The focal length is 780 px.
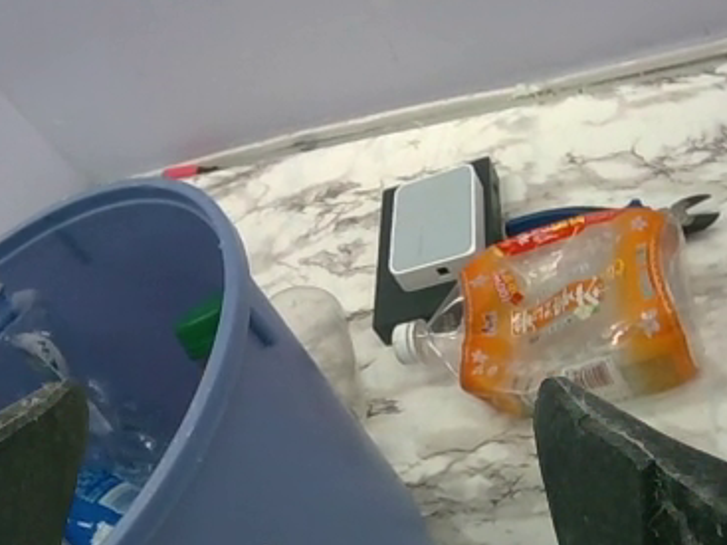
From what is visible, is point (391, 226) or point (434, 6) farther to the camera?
point (434, 6)

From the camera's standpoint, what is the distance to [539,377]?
18.87 inches

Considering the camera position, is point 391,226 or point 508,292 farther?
point 391,226

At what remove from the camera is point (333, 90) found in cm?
84.0

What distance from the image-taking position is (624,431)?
4.38 inches

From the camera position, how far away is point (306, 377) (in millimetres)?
326

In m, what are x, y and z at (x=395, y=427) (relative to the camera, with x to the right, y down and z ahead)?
(0.022, 0.110, 0.554)

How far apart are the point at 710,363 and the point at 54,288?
0.387 m

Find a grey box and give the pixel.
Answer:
[434,226]

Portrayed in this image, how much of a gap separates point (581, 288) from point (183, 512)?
12.34 inches

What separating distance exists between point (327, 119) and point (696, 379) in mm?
525

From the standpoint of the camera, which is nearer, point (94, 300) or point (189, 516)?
point (189, 516)

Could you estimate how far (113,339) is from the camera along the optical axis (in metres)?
0.432

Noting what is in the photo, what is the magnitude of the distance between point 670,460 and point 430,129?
698 mm

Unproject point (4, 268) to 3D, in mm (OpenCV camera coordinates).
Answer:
(-189, -2, 402)

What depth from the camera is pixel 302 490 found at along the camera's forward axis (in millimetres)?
305

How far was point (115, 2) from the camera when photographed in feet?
2.704

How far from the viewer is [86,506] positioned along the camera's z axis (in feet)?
1.221
